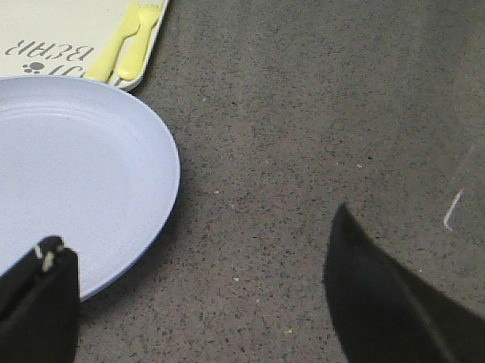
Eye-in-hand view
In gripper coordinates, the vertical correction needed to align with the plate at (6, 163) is 3.4 inches down.
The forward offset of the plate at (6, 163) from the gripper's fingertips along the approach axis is 9.9 inches.
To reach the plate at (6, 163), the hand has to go left.
